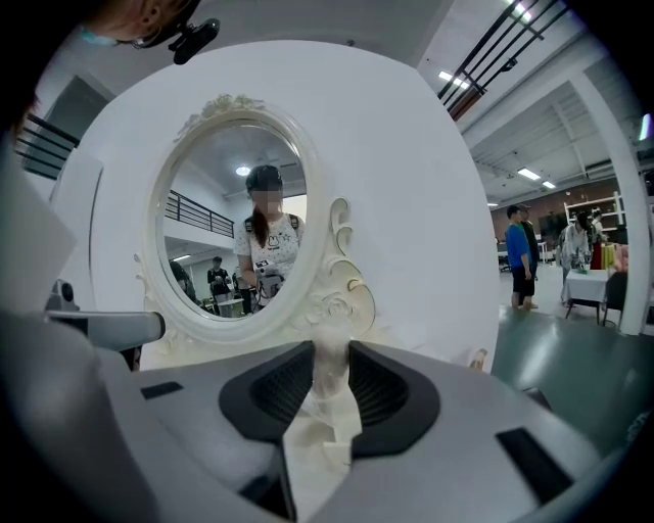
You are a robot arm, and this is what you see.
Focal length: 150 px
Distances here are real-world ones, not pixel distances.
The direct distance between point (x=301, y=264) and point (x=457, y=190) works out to 0.531 meters.
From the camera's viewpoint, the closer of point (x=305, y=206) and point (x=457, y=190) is point (x=305, y=206).
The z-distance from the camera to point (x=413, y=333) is 0.339 meters.
